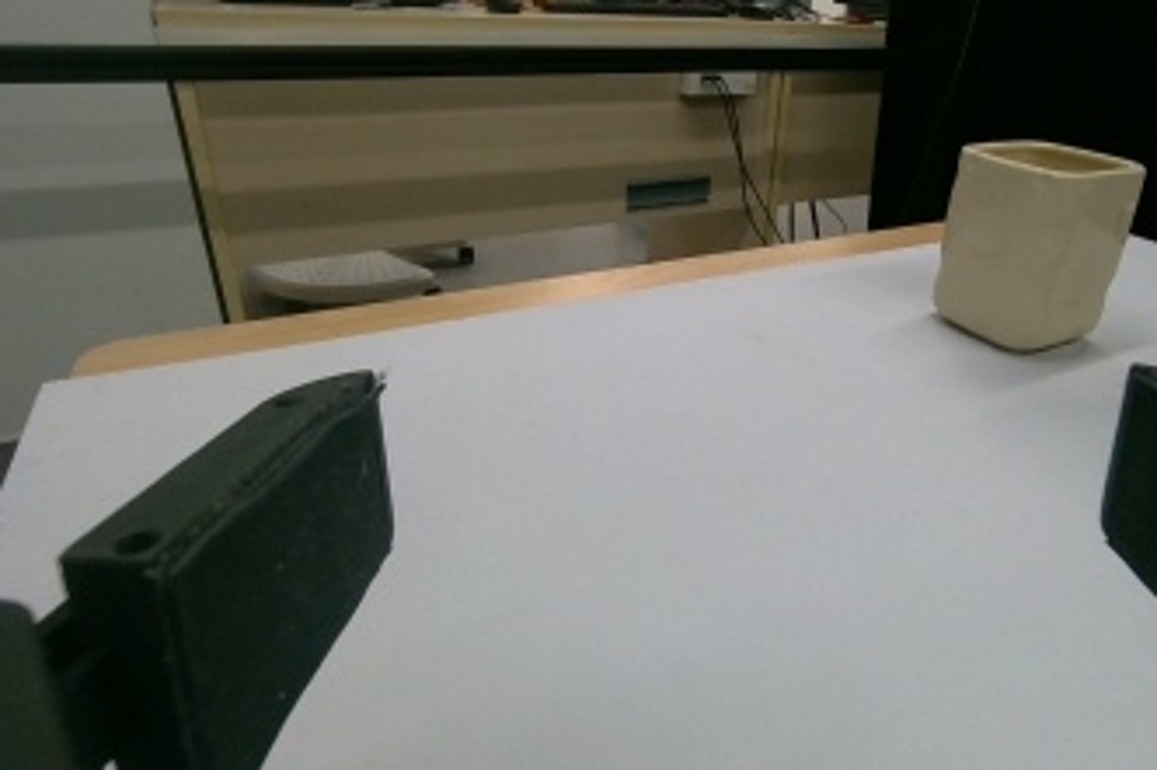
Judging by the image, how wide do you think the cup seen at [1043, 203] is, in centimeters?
about 10.0 cm
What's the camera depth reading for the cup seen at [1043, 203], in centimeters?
about 40.5 cm
